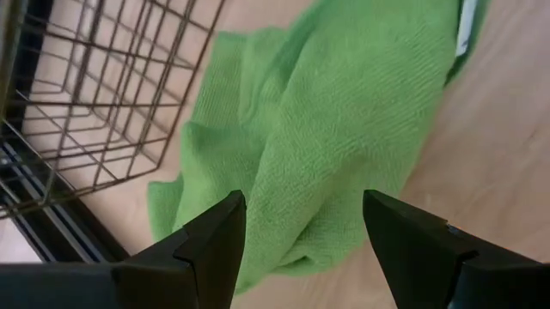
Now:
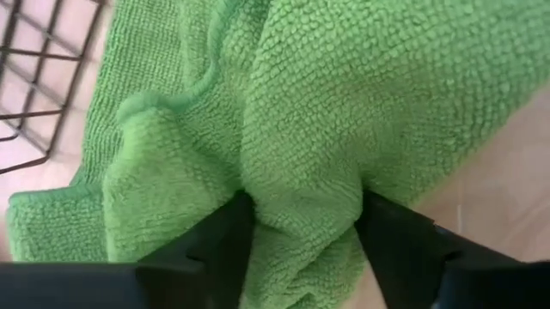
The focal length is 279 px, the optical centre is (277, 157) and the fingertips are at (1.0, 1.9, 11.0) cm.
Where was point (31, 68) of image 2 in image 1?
[149, 111]
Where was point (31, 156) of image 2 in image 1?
[149, 167]
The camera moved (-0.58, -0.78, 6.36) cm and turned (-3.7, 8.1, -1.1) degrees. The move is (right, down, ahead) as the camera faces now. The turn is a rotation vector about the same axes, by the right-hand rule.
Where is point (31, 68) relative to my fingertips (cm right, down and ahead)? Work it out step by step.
In image 1: (149, 111)
Lens distortion: small
Corrected for the turn = (149, 111) rotated by (3.7, -8.1, 1.1) degrees = (97, 85)
Parallax in x = 97 - 31 = 66 px
Pixels from centre = 97 - 277 = -180 px
Depth = (focal length * move right - pixels from centre * move ahead) / parallax = (279 * (-0.58) - (-180) * 6.36) / 66 = (-161.82 - (-1144.8)) / 66 = 982.98 / 66 = 14.9 cm
Right of the camera ~ -13.3 cm
Down from the camera ~ -4.8 cm
From the fingertips = (right, down, depth) - fingertips = (-13.3, -4.8, 14.9) - (1.0, 1.9, 11.0) = (-14.3, -6.7, 3.9) cm
Between the fingers? no
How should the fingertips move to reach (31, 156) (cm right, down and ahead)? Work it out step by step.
In image 1: (149, 167)
Lens distortion: small
Corrected for the turn = (149, 167) rotated by (3.7, -8.1, 1.1) degrees = (98, 146)
Parallax in x = 98 - 31 = 67 px
Pixels from centre = 98 - 277 = -179 px
Depth = (focal length * move right - pixels from centre * move ahead) / parallax = (279 * (-0.58) - (-179) * 6.36) / 67 = (-161.82 - (-1138.44)) / 67 = 976.62 / 67 = 14.6 cm
Right of the camera ~ -13.1 cm
Down from the camera ~ -0.1 cm
From the fingertips = (right, down, depth) - fingertips = (-13.1, -0.1, 14.6) - (1.0, 1.9, 11.0) = (-14.1, -2.0, 3.6) cm
Between the fingers? no
